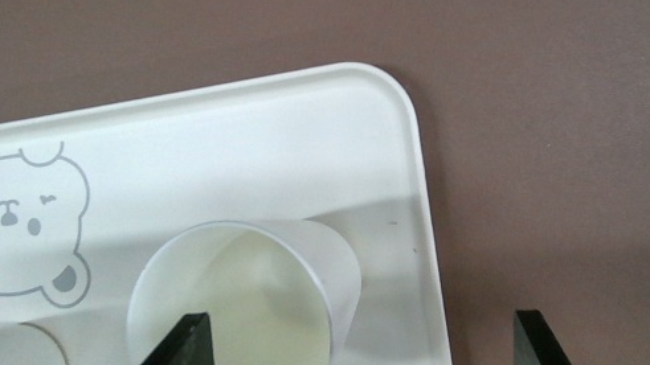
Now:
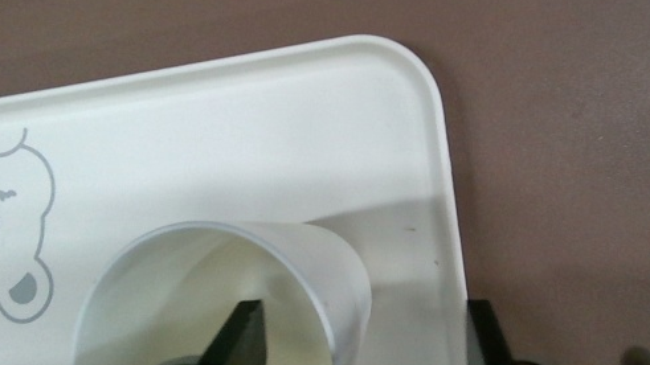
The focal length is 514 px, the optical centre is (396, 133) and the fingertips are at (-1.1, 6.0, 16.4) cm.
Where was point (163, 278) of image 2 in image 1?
[192, 267]
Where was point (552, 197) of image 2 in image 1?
[510, 194]
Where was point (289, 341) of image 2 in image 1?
[293, 317]
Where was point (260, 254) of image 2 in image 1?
[270, 244]
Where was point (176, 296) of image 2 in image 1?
[202, 282]
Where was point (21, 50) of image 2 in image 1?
[56, 74]
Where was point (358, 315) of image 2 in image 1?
[350, 294]
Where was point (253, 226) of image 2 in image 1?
[264, 223]
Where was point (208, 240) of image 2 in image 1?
[228, 234]
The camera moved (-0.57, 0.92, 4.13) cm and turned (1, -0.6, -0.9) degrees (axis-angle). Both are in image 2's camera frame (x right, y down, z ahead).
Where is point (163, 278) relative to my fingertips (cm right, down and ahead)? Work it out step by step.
In image 1: (192, 267)
Lens distortion: small
Without the rotation = (192, 267) rotated by (-1, 0.6, 0.9) degrees = (195, 273)
Disparity in x = 195 − 163 = 32 px
Pixels from centre = 195 − 396 = -201 px
Depth = (focal length × move right − pixels from centre × move ahead) / disparity = (514 × (-0.57) − (-201) × 4.13) / 32 = (-292.98 − (-830.13)) / 32 = 537.15 / 32 = 16.8 cm
Right of the camera = (x − centre x) × depth / focal length = (163 − 396) × 16.8 / 514 = -7.6 cm
Down from the camera = (y − centre y) × depth / focal length = (278 − 133) × 16.8 / 514 = 4.7 cm
Offset = (right, down, depth) − fingertips = (-7.6, 4.7, 16.8) − (-1.1, 6.0, 16.4) = (-6.5, -1.3, 0.4) cm
If I closed now, would that point be between the fingertips? no
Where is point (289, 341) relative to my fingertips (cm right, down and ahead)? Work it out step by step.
In image 1: (293, 317)
Lens distortion: small
Without the rotation = (293, 317) rotated by (-1, 0.6, 0.9) degrees = (295, 325)
Disparity in y = 325 − 341 = -16 px
Pixels from centre = 325 − 133 = 192 px
Depth = (focal length × move down − pixels from centre × move ahead) / disparity = (514 × 0.92 − 192 × 4.13) / (-16) = (472.88 − 792.96) / (-16) = -320.08 / (-16) = 20.0 cm
Right of the camera = (x − centre x) × depth / focal length = (289 − 396) × 20.0 / 514 = -4.2 cm
Down from the camera = (y − centre y) × depth / focal length = (341 − 133) × 20.0 / 514 = 8.1 cm
Offset = (right, down, depth) − fingertips = (-4.2, 8.1, 20.0) − (-1.1, 6.0, 16.4) = (-3.1, 2.1, 3.6) cm
If I closed now, would that point be between the fingertips? no
